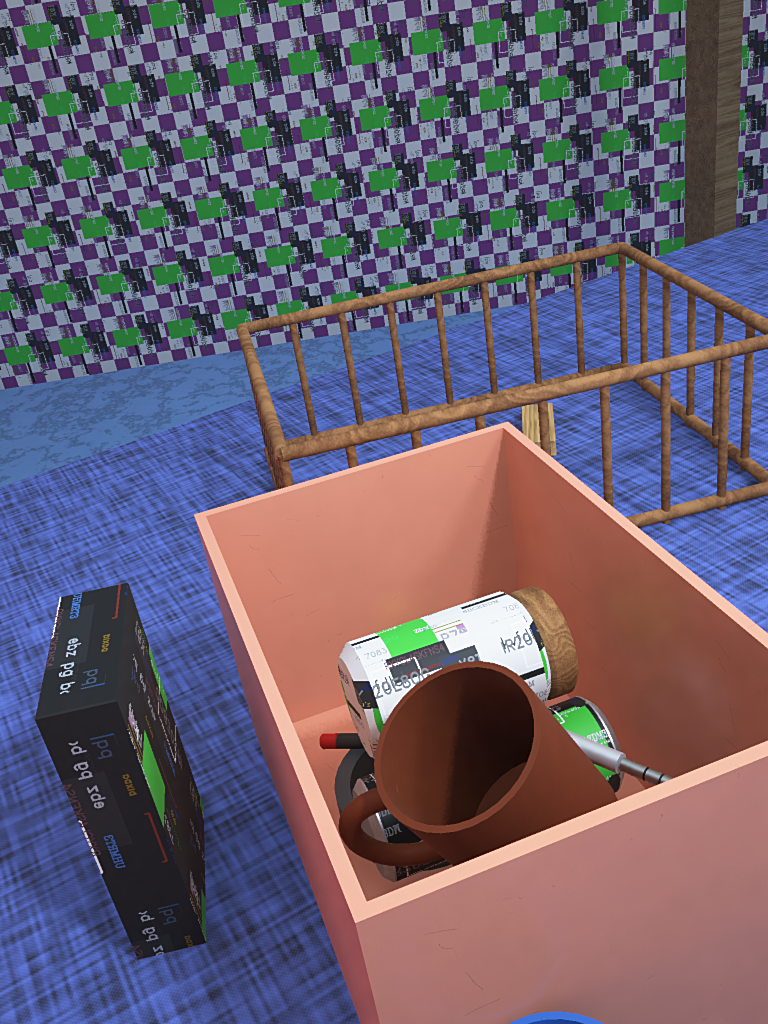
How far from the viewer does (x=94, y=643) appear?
18.61 inches

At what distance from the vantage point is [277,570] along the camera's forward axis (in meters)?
0.60

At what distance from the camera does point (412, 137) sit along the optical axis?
10.507ft

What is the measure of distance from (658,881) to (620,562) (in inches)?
7.14

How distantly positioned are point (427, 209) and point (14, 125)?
4.398 ft

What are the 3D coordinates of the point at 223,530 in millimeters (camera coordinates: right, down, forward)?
(-93, 11, 572)

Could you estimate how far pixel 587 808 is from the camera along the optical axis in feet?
1.35

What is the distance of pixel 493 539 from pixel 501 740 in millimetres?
197

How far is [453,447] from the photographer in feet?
1.97

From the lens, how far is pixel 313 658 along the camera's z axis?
634 mm

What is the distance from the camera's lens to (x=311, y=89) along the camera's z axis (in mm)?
3110

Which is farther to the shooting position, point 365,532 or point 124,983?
point 365,532

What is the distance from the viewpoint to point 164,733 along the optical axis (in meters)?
0.53

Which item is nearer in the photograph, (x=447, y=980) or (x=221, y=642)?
(x=447, y=980)

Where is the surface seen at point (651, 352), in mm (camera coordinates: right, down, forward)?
(297, -177, 1094)

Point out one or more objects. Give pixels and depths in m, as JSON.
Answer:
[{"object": "mug", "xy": [470, 768], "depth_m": 0.468}, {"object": "jar", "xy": [456, 637], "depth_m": 0.477}]

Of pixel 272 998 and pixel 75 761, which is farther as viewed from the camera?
pixel 272 998

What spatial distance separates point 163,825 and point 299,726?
18.1 centimetres
